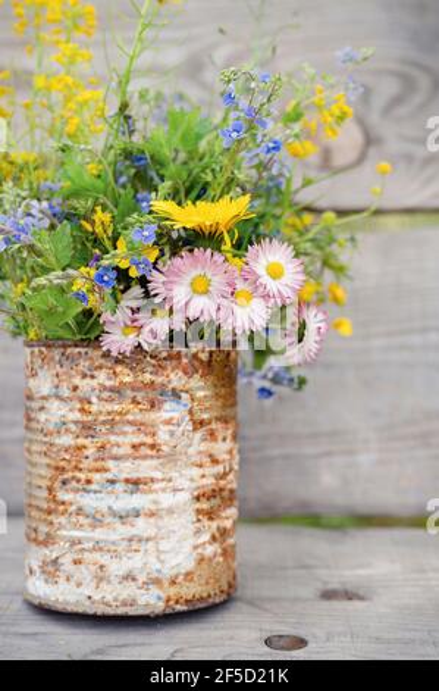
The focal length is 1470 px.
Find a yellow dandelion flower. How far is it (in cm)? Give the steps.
Pixel: (206, 215)
Endpoints: (157, 215), (254, 215)
Size in pixels = 254 - 157 = 97 px
Real size ~ 4.2 cm
Distance = focal length * real size / size in pixels = 1470 * 4.2 / 97 = 63.6 cm
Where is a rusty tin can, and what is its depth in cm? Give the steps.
Pixel: (131, 481)
Endpoints: (131, 357), (131, 613)
Size in pixels = 613 - 357 = 256 px
Real size ~ 11.7 cm
Distance = focal length * real size / size in pixels = 1470 * 11.7 / 256 = 67.2 cm
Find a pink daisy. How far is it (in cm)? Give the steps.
Pixel: (194, 284)
Endpoints: (150, 290), (235, 278)
Size in pixels = sqrt((235 - 150)**2 + (290 - 278)**2) = 86 px
Real size ~ 3.8 cm
Distance = focal length * real size / size in pixels = 1470 * 3.8 / 86 = 65.0 cm
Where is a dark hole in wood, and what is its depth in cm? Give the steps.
Pixel: (341, 596)
Endpoints: (320, 594), (364, 597)
Size in pixels = sqrt((364 - 320)**2 + (597 - 594)**2) = 44 px
Real size ~ 2.2 cm
Distance = focal length * real size / size in pixels = 1470 * 2.2 / 44 = 73.5 cm
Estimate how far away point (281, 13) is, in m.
0.895
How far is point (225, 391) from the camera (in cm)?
69.4
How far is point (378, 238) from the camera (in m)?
0.909
